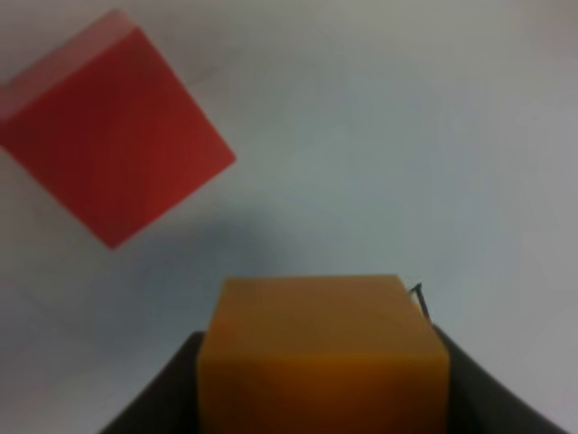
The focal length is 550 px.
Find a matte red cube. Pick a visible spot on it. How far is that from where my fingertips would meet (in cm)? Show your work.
Where the fingertips would meet: pixel (302, 355), depth ≈ 12.0 cm
Matte red cube: pixel (113, 136), depth ≈ 12.4 cm
Ahead = object depth − fingertip depth = 12.4 − 12.0 = 0.4 cm
Right of the fingertips ≈ -4.2 cm
Down from the fingertips ≈ -4.8 cm
Distance = √(ahead² + right² + down²) = √(0.4² + (-4.2)² + (-4.8)²) = 6.4 cm
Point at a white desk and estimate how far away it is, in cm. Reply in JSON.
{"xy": [406, 136], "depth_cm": 20.3}
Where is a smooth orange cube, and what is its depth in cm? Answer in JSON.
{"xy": [321, 330], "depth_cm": 10.0}
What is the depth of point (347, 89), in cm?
18.5
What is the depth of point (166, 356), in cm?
20.8
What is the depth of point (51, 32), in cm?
14.5
